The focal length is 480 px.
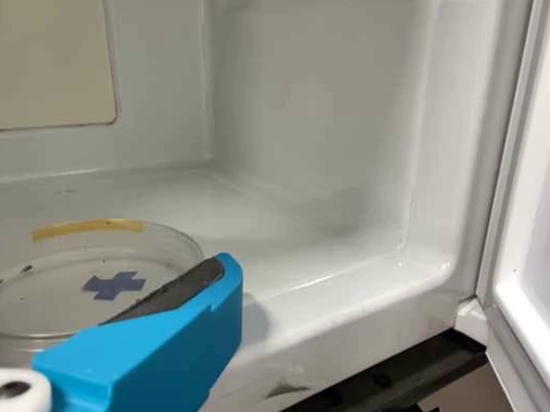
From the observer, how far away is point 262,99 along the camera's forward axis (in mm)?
337

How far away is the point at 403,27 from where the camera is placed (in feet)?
0.729

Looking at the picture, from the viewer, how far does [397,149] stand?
0.235m

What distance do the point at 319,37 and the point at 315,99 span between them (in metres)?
0.035

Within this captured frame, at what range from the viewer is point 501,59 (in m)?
0.186

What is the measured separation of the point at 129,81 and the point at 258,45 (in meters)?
0.111

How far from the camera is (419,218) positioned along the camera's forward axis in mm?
229

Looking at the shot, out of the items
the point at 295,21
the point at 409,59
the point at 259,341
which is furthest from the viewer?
the point at 295,21

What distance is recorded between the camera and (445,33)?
0.203 m

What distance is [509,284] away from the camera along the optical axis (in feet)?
0.667

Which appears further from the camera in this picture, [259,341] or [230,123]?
[230,123]

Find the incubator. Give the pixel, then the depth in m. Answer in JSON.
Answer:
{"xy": [309, 92], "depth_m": 0.290}

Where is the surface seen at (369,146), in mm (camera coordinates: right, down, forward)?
(50, -32, 252)

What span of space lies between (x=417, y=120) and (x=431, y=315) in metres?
0.089

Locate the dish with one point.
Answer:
[34, 287]

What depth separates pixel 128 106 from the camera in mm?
380

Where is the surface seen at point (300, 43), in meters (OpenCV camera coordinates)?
(0.016, -0.097, 0.290)

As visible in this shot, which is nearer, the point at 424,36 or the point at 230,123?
the point at 424,36

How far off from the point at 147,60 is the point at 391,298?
276mm
